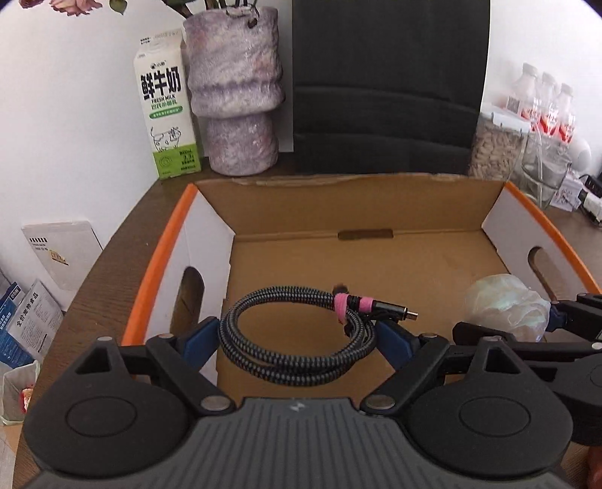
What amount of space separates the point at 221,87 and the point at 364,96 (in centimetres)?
18.9

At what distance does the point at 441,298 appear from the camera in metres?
0.23

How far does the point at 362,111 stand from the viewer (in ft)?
1.10

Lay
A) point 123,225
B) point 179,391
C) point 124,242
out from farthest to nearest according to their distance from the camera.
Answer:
1. point 123,225
2. point 124,242
3. point 179,391

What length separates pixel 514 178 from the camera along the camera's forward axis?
1.218 feet

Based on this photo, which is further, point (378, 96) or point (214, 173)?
point (214, 173)

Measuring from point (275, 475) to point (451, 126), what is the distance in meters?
0.43

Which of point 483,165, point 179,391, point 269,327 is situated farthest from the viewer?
point 483,165

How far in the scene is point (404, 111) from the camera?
32.8 centimetres

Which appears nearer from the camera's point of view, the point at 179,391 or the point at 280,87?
the point at 179,391

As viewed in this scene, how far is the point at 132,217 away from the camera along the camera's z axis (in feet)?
1.06

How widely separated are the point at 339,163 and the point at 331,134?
0.05m

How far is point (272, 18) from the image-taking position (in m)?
0.26

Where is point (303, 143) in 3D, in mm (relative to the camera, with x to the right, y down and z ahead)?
(7, -149, 368)

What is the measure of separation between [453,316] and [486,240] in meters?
0.14

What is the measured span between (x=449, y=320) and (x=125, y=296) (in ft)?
0.96

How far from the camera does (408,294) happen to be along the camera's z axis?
0.23 metres

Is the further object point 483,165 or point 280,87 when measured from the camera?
point 483,165

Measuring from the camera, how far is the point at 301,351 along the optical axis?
0.646 ft

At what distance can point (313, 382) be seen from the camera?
114 mm

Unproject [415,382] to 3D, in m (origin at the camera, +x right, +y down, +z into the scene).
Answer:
(0.032, 0.036, 0.067)

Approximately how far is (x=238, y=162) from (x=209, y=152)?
58 mm

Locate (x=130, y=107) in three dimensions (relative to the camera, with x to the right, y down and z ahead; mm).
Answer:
(-327, -280, 423)
